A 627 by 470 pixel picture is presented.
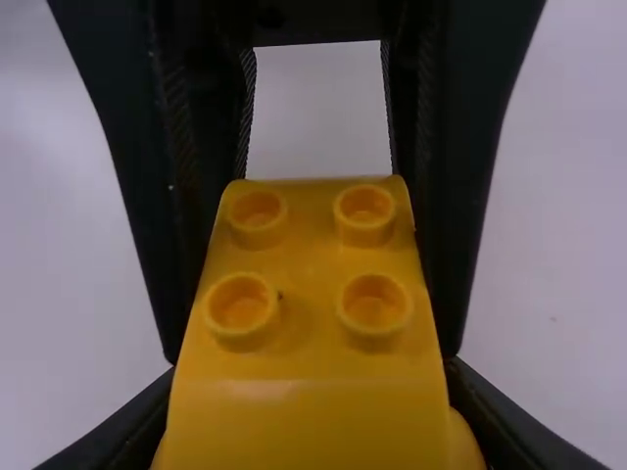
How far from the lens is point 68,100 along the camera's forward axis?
201mm

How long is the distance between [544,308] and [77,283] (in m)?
0.149

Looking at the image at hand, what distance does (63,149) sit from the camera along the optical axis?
0.173 metres

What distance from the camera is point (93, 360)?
4.30 inches

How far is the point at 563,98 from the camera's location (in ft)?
0.630

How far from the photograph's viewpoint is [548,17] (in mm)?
257

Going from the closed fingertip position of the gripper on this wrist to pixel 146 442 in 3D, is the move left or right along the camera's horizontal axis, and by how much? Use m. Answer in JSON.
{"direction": "left", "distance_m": 0.027}

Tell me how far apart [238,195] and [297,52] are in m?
0.193

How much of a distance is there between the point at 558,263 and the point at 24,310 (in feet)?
0.571

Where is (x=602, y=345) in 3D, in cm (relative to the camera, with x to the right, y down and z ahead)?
(8.2, 3.0, 10.9)

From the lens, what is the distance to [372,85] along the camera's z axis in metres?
0.203

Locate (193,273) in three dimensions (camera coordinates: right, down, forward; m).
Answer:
(-0.019, 0.005, 0.061)

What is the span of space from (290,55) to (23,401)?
20.8cm

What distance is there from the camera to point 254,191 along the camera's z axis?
6.6 centimetres

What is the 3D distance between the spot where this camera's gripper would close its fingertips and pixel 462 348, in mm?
44

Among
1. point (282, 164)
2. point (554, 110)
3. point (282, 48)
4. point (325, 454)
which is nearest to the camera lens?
point (325, 454)

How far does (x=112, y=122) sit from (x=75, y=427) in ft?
0.282

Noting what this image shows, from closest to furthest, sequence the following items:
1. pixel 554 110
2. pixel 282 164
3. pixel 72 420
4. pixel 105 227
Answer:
pixel 72 420, pixel 105 227, pixel 282 164, pixel 554 110

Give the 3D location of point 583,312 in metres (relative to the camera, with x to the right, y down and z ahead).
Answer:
(0.082, 0.022, 0.115)

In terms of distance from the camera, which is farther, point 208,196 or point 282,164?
point 282,164

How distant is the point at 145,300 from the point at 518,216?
0.134m

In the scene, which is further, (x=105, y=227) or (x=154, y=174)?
(x=105, y=227)

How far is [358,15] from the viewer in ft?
0.318

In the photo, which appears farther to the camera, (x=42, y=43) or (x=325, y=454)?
(x=42, y=43)

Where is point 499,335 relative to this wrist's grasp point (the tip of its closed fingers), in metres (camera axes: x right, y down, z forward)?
(0.053, -0.007, 0.016)

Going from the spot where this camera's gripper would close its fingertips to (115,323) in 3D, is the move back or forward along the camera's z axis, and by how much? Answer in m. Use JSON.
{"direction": "forward", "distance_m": 0.022}

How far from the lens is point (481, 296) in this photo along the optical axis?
0.120 m
